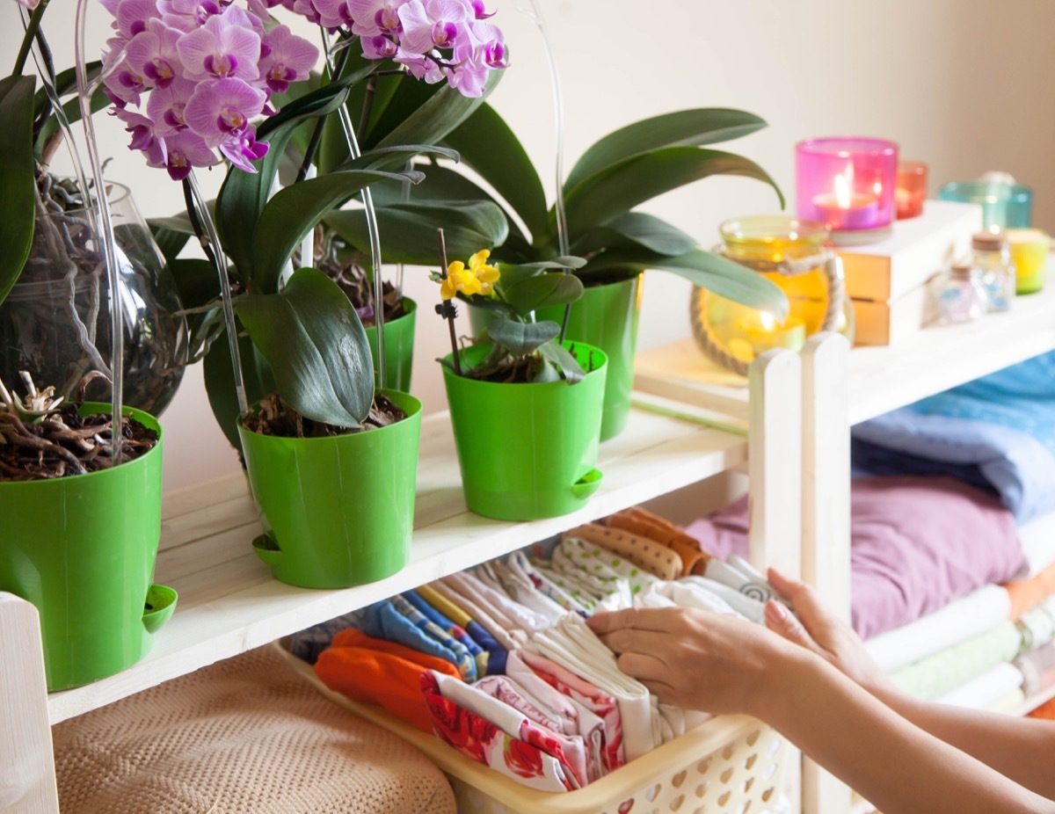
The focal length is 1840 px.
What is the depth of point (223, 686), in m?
1.497
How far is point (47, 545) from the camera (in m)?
1.180
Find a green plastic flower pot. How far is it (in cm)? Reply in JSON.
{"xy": [336, 500], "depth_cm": 127.9}
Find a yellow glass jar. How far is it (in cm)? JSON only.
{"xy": [791, 274], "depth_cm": 165.7}
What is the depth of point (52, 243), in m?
1.258
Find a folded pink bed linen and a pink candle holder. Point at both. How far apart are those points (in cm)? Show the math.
Folded pink bed linen: pixel (904, 545), depth ≈ 183.2 cm
Pink candle holder: pixel (847, 185), depth ≈ 183.5 cm
Difference in the image plane ≈ 36.3 cm
Depth difference = 183.5 - 183.2 = 0.3 cm
Distance = sqrt(difference in the image plane^2 + depth difference^2) = sqrt(36.3^2 + 0.3^2) = 36.3 cm
